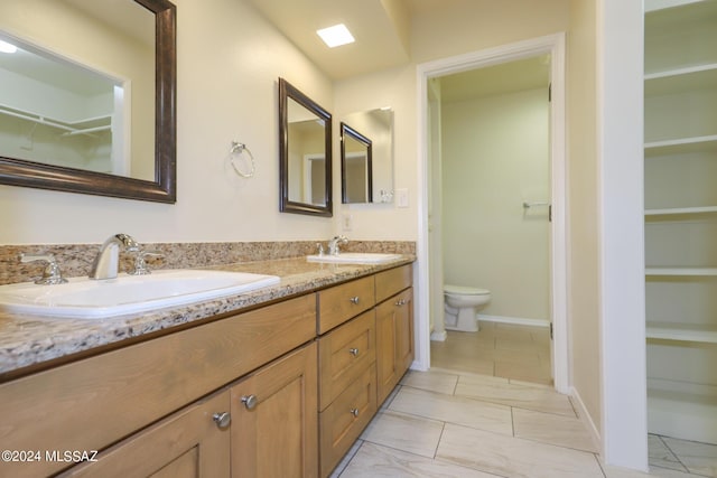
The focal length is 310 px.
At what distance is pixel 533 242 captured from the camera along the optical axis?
3.05 m

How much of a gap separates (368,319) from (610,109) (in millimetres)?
1290

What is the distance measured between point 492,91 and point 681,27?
5.75 ft

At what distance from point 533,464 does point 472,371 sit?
2.75ft

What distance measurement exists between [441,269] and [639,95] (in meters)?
1.79

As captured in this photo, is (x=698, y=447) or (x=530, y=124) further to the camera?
(x=530, y=124)

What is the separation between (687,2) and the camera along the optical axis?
124 centimetres

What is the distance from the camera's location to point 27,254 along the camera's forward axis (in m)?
0.78

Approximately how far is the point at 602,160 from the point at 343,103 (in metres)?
1.69

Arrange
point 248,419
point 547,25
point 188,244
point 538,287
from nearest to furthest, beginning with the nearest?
point 248,419 → point 188,244 → point 547,25 → point 538,287

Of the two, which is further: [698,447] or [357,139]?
[357,139]

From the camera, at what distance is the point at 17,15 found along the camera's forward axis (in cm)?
78

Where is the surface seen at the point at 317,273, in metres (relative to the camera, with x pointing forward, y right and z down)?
(1.09, -0.15, 0.12)

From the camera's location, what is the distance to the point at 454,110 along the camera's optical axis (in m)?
3.39

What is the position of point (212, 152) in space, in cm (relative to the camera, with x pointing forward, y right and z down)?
(130, -62, -37)

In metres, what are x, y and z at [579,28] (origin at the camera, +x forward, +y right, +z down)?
(1.54, 1.11, -1.06)

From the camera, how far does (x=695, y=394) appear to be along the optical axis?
4.66 ft

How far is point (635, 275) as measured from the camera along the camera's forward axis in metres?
1.17

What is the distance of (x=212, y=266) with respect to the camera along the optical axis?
125cm

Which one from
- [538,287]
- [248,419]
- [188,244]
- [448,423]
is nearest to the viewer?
[248,419]

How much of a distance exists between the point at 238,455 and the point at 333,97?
7.42ft

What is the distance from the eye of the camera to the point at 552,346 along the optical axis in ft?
6.07

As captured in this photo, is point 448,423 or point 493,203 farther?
point 493,203
